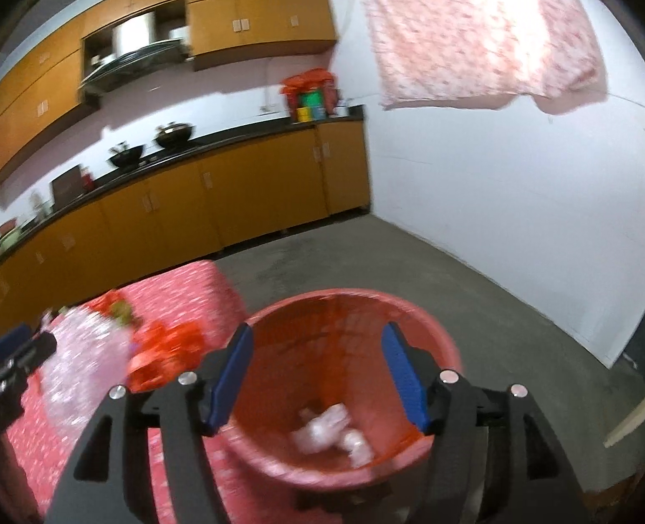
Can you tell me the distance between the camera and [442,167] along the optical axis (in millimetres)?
1141

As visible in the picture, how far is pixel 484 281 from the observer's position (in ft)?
3.51

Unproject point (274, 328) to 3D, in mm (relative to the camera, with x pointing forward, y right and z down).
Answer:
(358, -68, 96)

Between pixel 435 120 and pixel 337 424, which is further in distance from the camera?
pixel 435 120

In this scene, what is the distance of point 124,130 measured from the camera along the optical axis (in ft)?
4.66

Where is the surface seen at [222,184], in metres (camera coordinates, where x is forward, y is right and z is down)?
(1.488, -0.629, -0.490)

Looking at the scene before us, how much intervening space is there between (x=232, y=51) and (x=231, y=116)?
0.57 meters

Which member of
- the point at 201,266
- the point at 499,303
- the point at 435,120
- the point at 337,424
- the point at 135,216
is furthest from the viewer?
the point at 135,216

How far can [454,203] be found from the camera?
1.16m

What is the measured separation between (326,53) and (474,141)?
5.298ft

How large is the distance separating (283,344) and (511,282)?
107.7 cm

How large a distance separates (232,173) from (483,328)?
5.179 ft

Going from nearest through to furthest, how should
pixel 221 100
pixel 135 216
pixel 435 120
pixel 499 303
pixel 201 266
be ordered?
pixel 201 266
pixel 499 303
pixel 435 120
pixel 135 216
pixel 221 100

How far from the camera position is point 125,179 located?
1206mm

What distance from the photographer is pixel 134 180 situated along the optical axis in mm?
1236

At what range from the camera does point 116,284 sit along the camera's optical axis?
1.43 metres

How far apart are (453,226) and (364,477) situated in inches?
51.51

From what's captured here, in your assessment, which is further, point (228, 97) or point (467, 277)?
point (228, 97)

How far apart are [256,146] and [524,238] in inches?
60.52

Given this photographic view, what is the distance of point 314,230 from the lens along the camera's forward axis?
6.135ft

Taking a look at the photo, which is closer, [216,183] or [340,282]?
[340,282]

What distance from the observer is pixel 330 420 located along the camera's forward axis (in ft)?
1.22

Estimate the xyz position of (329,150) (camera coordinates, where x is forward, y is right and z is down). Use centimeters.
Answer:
(163.8, 4.7, -76.3)
